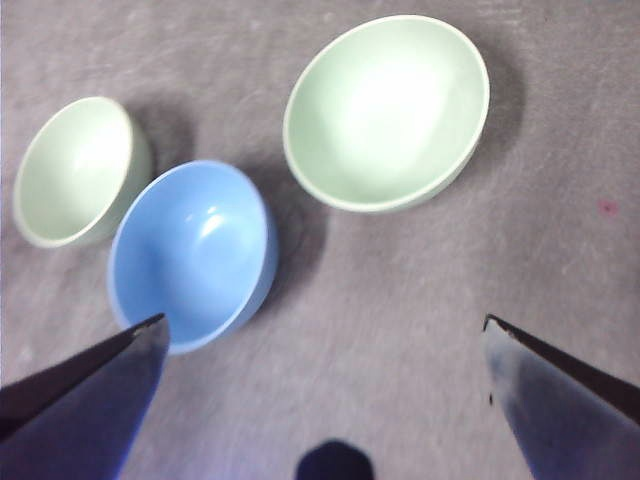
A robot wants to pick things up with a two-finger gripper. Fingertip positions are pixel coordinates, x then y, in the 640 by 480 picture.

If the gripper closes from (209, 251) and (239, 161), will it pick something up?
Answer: Yes

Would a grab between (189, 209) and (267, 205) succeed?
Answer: No

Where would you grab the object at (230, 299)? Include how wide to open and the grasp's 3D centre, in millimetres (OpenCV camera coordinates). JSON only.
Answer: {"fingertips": [[210, 251], [243, 164]], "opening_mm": 74, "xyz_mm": [-80, -24, 356]}

